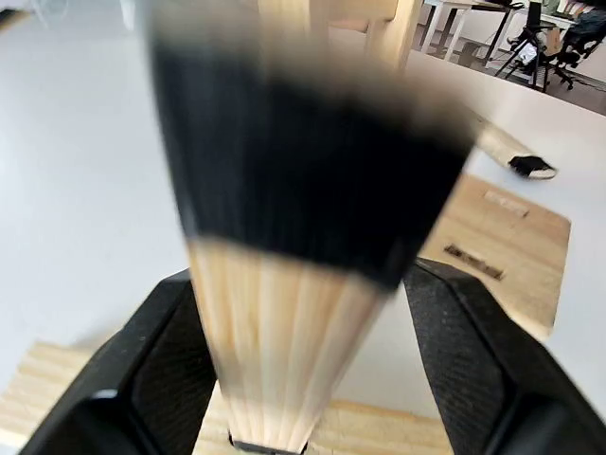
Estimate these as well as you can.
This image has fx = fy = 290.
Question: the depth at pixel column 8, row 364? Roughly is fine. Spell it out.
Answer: thirteen centimetres

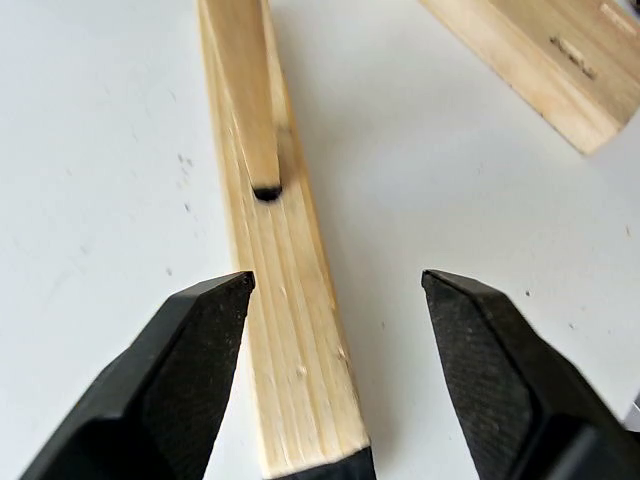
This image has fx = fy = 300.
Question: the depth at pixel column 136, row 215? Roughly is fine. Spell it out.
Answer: fourteen centimetres

